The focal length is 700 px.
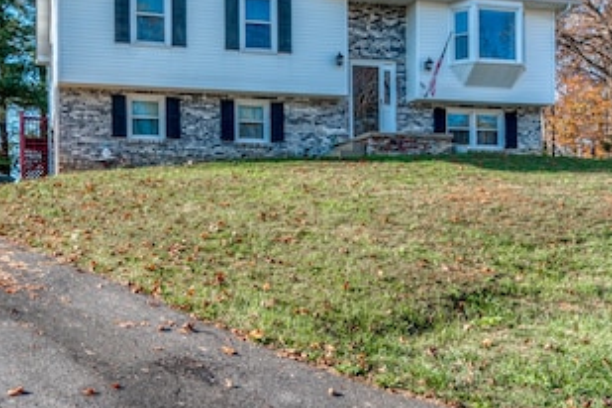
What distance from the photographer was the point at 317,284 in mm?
6591

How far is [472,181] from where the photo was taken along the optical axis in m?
12.4

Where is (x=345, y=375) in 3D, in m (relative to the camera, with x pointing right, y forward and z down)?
(0.26, 4.87, 1.19)

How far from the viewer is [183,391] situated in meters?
4.28

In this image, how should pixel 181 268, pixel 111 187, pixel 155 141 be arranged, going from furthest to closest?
pixel 155 141
pixel 111 187
pixel 181 268

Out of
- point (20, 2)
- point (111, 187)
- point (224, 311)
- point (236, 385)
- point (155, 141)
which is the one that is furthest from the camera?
point (20, 2)

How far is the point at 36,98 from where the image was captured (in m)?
25.6

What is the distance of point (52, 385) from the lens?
4.15 metres

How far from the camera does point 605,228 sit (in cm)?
908

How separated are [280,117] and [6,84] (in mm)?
12553

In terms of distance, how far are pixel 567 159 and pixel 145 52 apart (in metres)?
10.2

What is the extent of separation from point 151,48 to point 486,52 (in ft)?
28.4

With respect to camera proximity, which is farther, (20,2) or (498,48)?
(20,2)

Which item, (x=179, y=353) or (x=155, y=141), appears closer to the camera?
(x=179, y=353)

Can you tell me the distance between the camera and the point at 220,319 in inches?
228

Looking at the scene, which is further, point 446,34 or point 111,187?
point 446,34

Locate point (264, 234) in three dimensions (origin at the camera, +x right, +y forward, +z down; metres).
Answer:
(-0.51, 8.26, 0.37)

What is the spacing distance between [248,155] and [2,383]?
13527 millimetres

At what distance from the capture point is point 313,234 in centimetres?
825

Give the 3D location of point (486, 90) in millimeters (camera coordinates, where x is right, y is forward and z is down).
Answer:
(4679, 19561, -2988)

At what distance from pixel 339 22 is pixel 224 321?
13660 mm

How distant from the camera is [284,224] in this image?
343 inches

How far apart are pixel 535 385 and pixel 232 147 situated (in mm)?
13178
